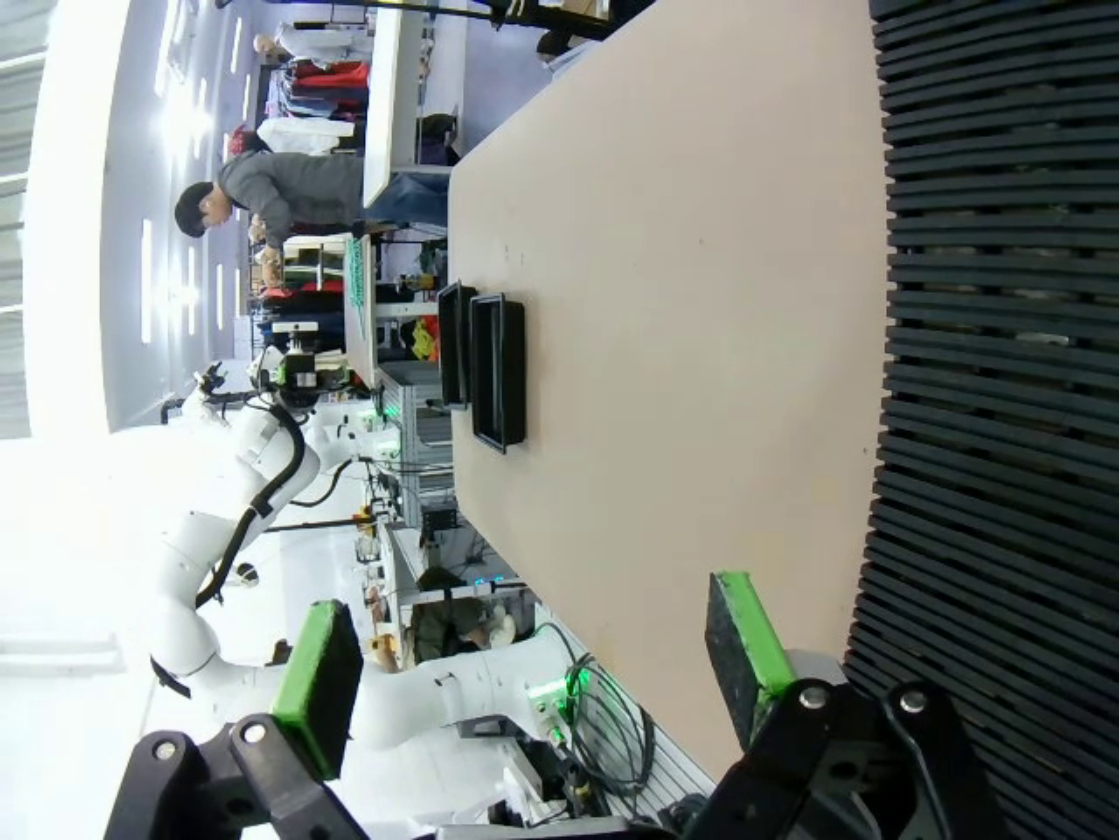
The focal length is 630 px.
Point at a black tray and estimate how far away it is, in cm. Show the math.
Location: (495, 315)
Edges: (498, 294), (498, 450)
Size in pixels = 450 - 294 = 156 px
True size: about 19.4 cm
Distance = focal length * true size / size in pixels = 630 * 19.4 / 156 = 78.3 cm
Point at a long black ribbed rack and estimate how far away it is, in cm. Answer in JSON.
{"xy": [988, 599], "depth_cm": 21.0}
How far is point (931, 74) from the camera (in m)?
0.20
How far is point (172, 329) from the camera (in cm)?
494.6
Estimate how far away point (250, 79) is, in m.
6.15
